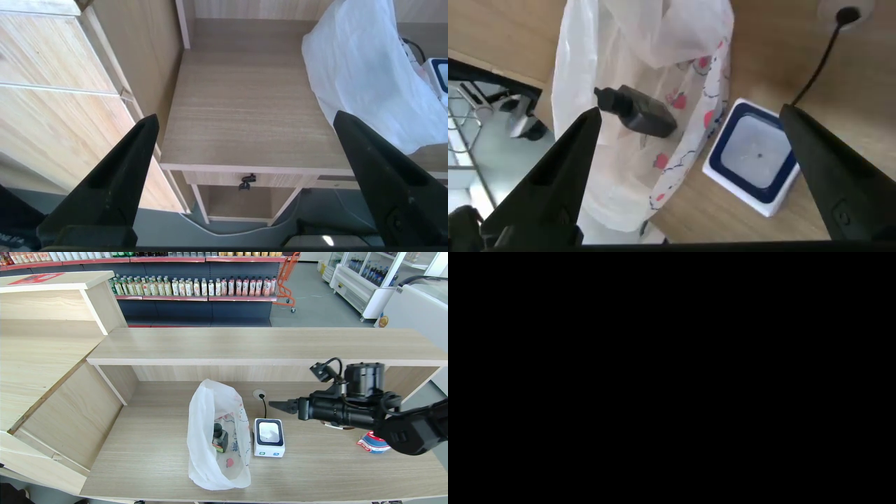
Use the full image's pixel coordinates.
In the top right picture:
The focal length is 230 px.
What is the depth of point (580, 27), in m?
0.263
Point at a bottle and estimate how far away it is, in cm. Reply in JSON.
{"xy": [640, 111], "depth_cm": 31.2}
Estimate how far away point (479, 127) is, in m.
2.587
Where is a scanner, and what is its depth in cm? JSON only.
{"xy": [755, 157], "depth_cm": 25.6}
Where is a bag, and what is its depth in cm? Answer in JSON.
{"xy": [588, 83], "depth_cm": 28.0}
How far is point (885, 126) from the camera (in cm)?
25.4
